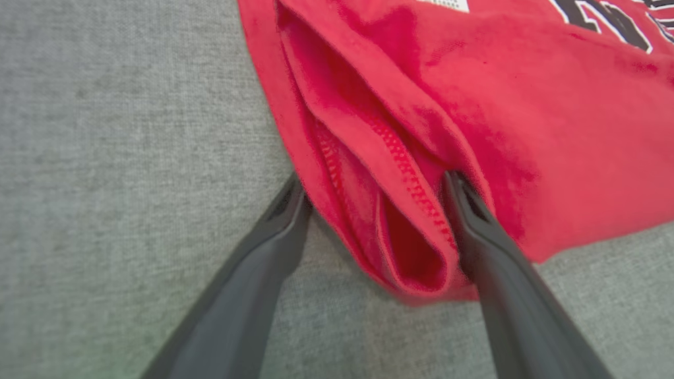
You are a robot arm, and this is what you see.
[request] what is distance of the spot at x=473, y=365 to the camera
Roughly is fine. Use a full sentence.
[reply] Relative to the camera, the spot at x=473, y=365 sits at a depth of 91 mm.
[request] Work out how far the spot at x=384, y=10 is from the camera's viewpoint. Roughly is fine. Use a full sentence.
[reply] The distance from the camera to the spot at x=384, y=10 comes out to 102 mm.
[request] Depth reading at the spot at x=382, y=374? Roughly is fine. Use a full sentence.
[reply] The spot at x=382, y=374 appears at a camera distance of 86 mm.
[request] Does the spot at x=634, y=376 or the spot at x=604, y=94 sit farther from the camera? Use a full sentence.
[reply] Of the spot at x=634, y=376 and the spot at x=604, y=94, the one sitting further away is the spot at x=604, y=94.
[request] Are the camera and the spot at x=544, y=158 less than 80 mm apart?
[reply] no
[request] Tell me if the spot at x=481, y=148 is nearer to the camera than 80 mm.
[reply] no
